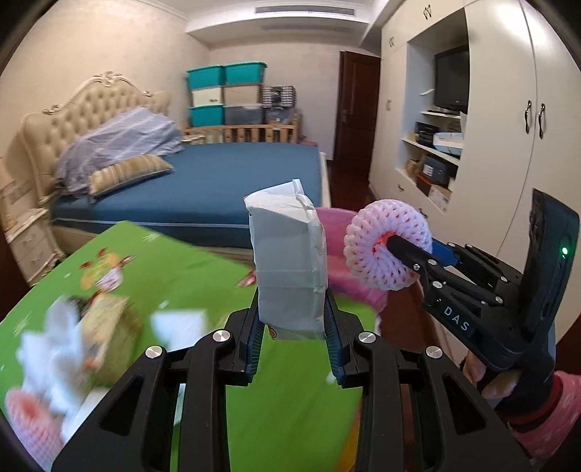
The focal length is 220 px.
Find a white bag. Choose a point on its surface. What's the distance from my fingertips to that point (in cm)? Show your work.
Where the fingertips would meet: pixel (292, 298), depth ≈ 13.1 cm
White bag: pixel (287, 233), depth ≈ 9.1 cm
Forward = object depth - fingertip depth = 9.1 - 13.1 = -4.0 cm
Right of the fingertips ≈ -0.2 cm
Down from the fingertips ≈ -3.8 cm
Distance = √(forward² + right² + down²) = √((-4.0)² + (-0.2)² + (-3.8)²) = 5.5 cm
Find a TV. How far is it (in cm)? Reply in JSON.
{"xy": [449, 81], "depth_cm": 105.1}
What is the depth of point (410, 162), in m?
1.558
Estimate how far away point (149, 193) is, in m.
0.917
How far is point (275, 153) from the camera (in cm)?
161.2
